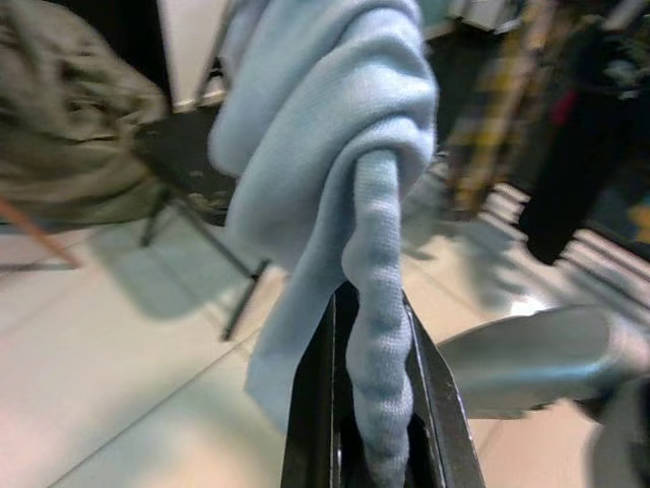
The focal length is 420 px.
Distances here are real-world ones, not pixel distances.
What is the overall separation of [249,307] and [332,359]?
40.39 inches

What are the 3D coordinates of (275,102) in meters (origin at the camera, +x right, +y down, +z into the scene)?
(-0.014, -0.037, 0.109)

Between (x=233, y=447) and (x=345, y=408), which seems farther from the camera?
(x=233, y=447)

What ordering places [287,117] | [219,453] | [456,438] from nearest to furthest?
1. [456,438]
2. [287,117]
3. [219,453]

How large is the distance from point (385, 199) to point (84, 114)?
1116 millimetres

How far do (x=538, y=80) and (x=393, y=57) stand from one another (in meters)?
1.023

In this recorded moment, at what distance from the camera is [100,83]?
3.177ft

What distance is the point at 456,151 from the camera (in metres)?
1.045

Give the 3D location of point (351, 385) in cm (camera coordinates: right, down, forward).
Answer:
(0.4, 2.4, 7.0)

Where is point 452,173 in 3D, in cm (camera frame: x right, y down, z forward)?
(32.5, -18.1, 108.2)

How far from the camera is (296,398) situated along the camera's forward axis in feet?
0.236

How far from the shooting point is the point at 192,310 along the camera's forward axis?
1028mm

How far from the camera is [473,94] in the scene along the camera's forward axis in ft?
3.153

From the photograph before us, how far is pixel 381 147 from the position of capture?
81 mm

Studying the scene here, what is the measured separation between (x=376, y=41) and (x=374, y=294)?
0.188 feet

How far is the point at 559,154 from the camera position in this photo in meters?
0.976

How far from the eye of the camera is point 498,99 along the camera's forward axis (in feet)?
3.027

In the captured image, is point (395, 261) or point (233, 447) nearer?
point (395, 261)

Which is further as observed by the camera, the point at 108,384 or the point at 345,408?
the point at 108,384

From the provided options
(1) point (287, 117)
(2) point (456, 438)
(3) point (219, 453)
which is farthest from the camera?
(3) point (219, 453)

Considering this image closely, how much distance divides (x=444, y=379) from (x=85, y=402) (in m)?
0.994

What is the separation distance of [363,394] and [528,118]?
110.9cm

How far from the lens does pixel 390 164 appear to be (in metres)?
0.077
